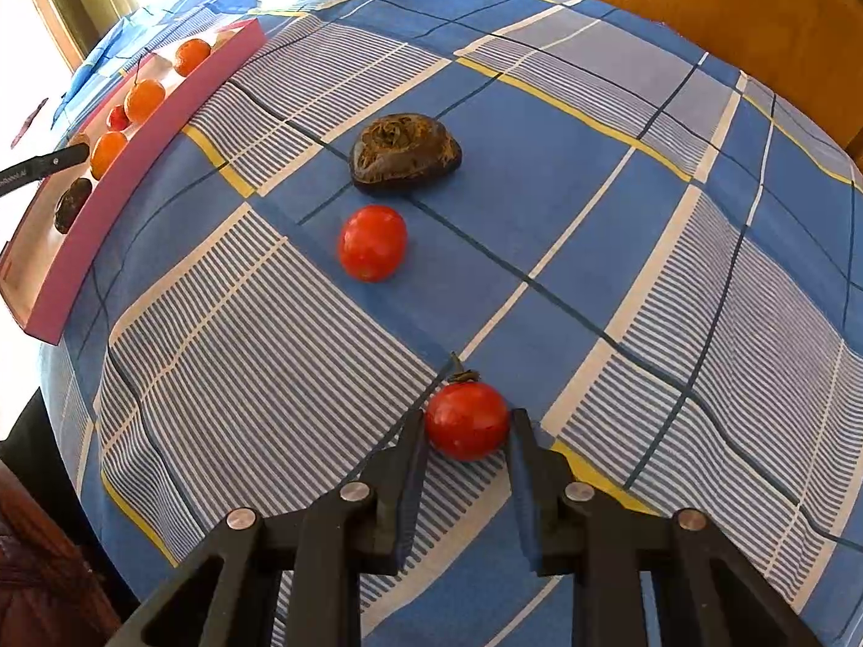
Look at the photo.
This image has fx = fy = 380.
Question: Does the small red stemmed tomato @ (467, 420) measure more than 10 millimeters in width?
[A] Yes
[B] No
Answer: [A]

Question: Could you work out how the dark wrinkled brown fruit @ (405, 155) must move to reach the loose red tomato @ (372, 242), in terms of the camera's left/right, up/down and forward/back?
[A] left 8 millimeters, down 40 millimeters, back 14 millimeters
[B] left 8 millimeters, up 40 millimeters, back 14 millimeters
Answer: [A]

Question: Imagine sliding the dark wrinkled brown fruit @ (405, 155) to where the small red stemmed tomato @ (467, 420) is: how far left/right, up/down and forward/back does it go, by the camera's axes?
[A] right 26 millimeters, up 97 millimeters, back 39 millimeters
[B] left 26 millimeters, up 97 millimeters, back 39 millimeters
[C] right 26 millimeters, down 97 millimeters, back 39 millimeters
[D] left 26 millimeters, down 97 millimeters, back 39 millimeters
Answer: [C]

